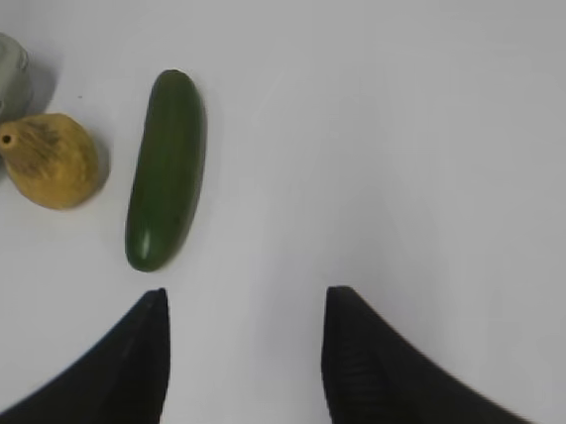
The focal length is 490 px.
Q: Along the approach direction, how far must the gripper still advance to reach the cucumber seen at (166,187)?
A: ~248 millimetres
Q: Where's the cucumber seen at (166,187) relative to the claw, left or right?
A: left
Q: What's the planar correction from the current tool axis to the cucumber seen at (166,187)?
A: 56 millimetres to the left, 57 millimetres down
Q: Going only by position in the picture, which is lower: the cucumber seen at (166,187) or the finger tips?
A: the finger tips
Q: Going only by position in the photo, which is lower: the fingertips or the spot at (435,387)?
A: the spot at (435,387)
